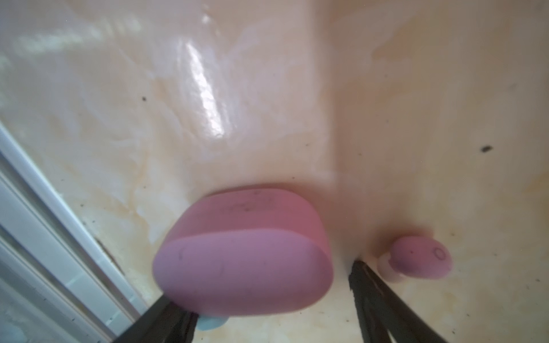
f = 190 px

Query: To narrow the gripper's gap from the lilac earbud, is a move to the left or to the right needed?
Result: right
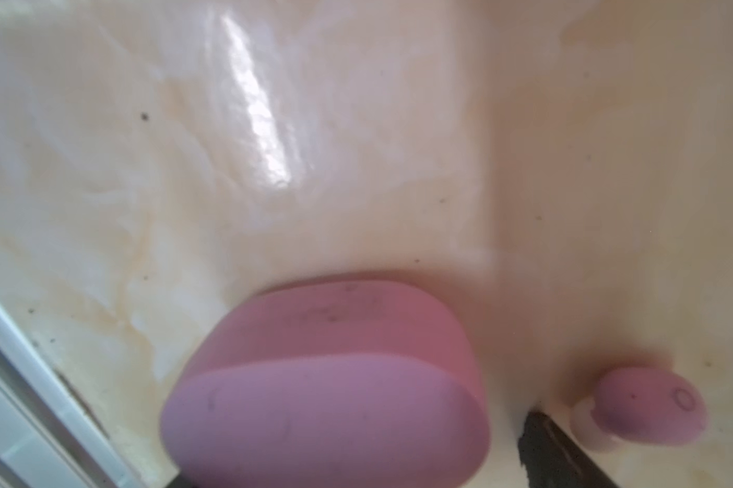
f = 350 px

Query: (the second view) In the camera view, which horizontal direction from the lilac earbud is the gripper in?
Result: left
